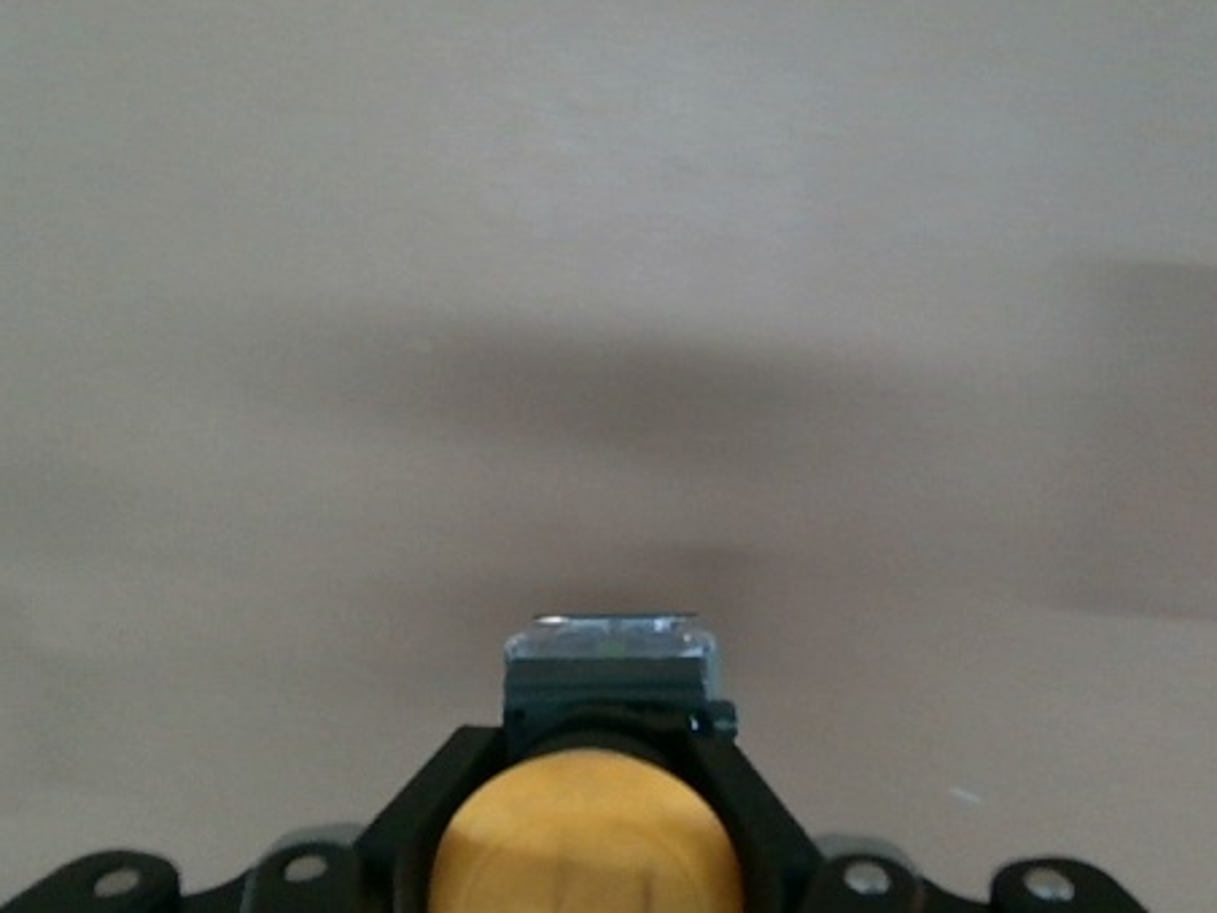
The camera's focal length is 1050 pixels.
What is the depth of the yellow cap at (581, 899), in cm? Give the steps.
Physical size ≈ 3.5 cm
Edge pixels: (432, 899), (741, 899)
Size in the image = 741 - 432 = 309 px
Depth = focal length × physical size / size in the image = 1050 × 3.5 / 309 = 11.9 cm
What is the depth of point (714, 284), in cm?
31.6
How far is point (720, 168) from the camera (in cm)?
31.1
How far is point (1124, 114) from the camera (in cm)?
30.9
